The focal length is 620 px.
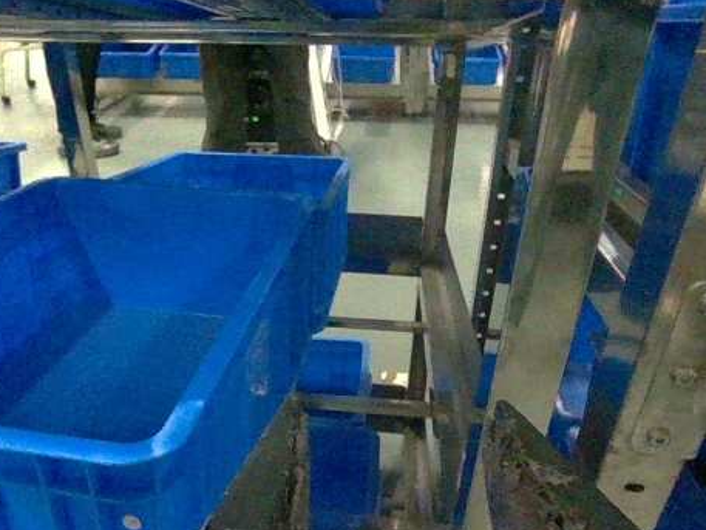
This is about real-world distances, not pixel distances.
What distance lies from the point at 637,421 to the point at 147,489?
0.294 metres

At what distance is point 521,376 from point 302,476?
28.0 cm

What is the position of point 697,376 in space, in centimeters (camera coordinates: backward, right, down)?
(-37.2, 19.9, 6.5)

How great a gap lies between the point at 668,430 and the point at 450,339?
370mm

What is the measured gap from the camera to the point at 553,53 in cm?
25.9

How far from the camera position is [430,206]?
1.102m

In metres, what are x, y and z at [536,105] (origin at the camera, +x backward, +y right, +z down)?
(-0.302, 0.087, -0.075)

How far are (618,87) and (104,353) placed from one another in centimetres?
57.2

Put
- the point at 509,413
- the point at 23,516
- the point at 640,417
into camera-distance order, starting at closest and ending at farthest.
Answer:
the point at 509,413, the point at 23,516, the point at 640,417

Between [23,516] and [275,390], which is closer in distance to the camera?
[23,516]

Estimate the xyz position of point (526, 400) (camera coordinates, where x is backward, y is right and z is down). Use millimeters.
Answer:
(-355, 97, 77)

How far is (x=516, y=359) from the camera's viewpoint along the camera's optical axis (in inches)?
13.38

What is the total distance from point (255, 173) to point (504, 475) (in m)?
1.044

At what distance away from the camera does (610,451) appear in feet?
1.340

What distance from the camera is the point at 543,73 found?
0.922 ft

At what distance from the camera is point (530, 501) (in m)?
0.079

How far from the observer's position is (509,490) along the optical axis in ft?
0.282

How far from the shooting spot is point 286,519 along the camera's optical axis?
7.5 centimetres

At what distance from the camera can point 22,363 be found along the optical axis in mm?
627

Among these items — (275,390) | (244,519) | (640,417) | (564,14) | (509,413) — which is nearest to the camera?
(244,519)

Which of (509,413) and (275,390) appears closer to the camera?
(509,413)

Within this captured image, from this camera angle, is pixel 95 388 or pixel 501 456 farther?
pixel 95 388

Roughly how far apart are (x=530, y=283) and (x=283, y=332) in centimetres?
27.6
